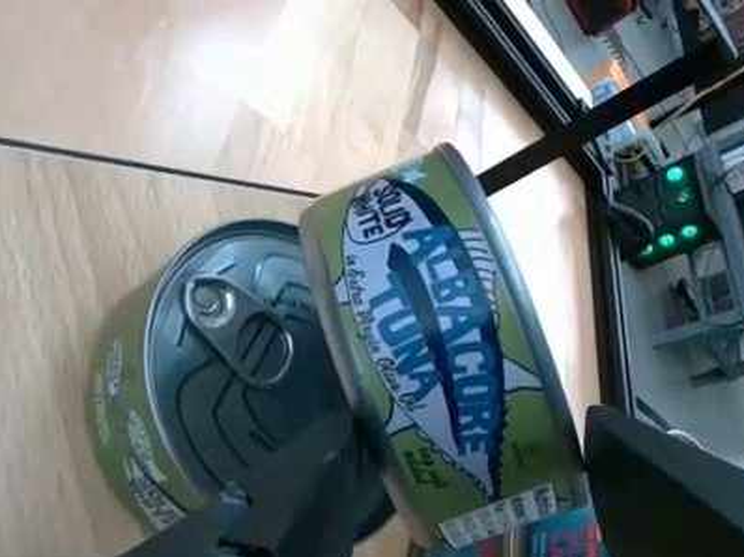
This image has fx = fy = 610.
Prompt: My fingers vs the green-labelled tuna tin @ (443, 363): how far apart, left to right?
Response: left: 0.5cm

